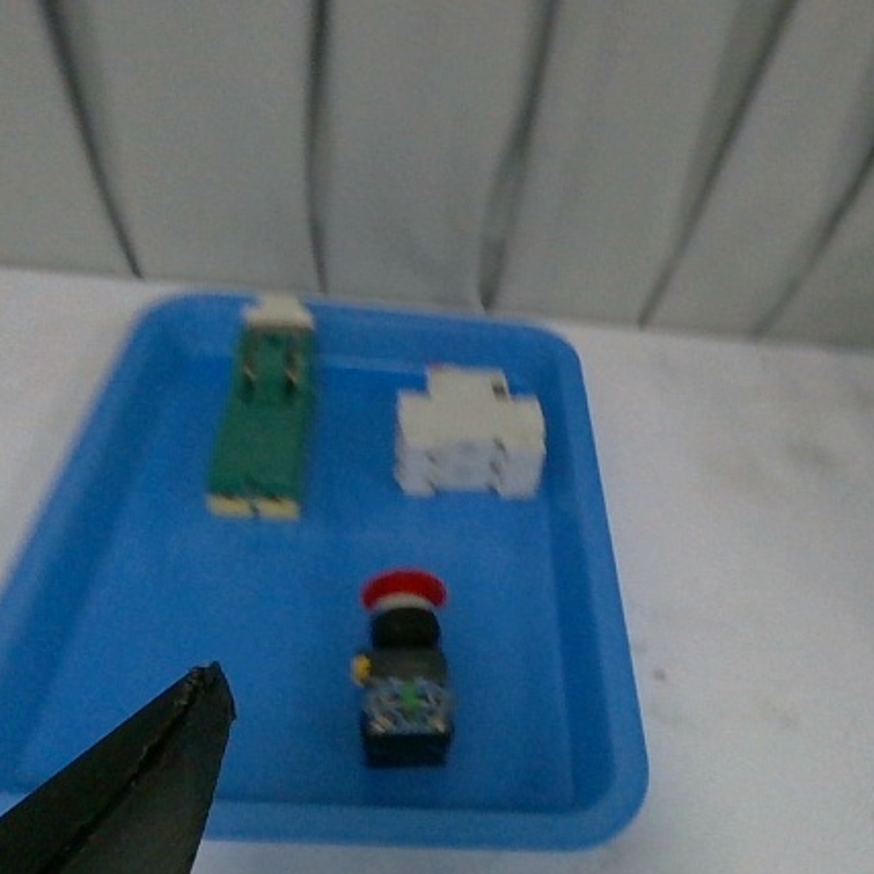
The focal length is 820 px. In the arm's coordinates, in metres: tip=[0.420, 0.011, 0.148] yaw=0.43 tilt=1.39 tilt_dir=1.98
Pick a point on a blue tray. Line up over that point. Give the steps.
Blue tray: pixel (89, 615)
Where the gripper would land: below the picture
Offset right in the picture ≈ -0.150 m
Offset up in the picture ≈ 0.173 m
Picture right, in the arm's axes = (cos(yaw), sin(yaw)) = (cos(0.43), sin(0.43)) = (0.909, 0.417)
Picture up, in the arm's axes = (-sin(yaw), cos(yaw)) = (-0.417, 0.909)
Move = offset right × picture right + offset up × picture up = -0.150 × (0.909, 0.417) + 0.173 × (-0.417, 0.909) = (-0.208, 0.095) m
Target = tip + move = (0.420, 0.011) + (-0.208, 0.095) = (0.212, 0.106) m
Distance to move = √((-0.208)² + 0.095²) = 0.229 m
Lined up before moving (within 0.02 m)? 0.229 ≥ 0.02, so no
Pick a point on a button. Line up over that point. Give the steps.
Button: pixel (404, 676)
Where the gripper would land: below the picture
Offset right in the picture ≈ -0.013 m
Offset up in the picture ≈ 0.126 m
Picture right, in the arm's axes = (cos(yaw), sin(yaw)) = (cos(0.43), sin(0.43)) = (0.909, 0.417)
Picture up, in the arm's axes = (-sin(yaw), cos(yaw)) = (-0.417, 0.909)
Move = offset right × picture right + offset up × picture up = -0.013 × (0.909, 0.417) + 0.126 × (-0.417, 0.909) = (-0.064, 0.109) m
Target = tip + move = (0.420, 0.011) + (-0.064, 0.109) = (0.356, 0.120) m
Distance to move = √((-0.064)² + 0.109²) = 0.126 m
Lined up before moving (within 0.02 m)? 0.126 ≥ 0.02, so no
